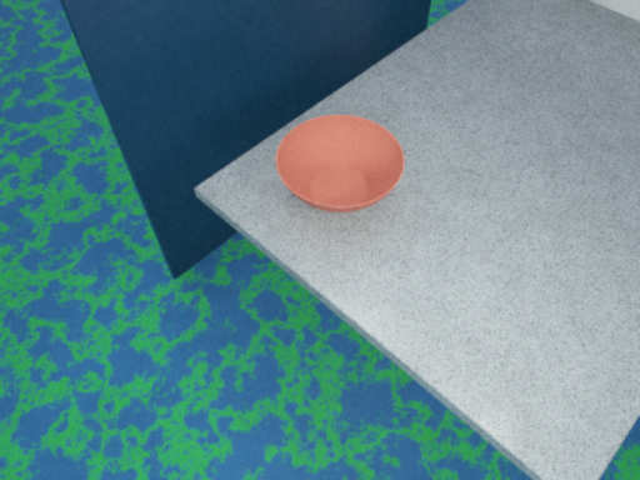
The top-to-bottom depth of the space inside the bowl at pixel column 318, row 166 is 3 inches.
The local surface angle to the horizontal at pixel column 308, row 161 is 48 degrees.
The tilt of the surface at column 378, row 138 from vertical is 28 degrees.
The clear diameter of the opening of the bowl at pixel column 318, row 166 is 10 inches.
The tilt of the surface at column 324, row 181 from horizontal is 0 degrees.
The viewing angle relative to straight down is 36 degrees.
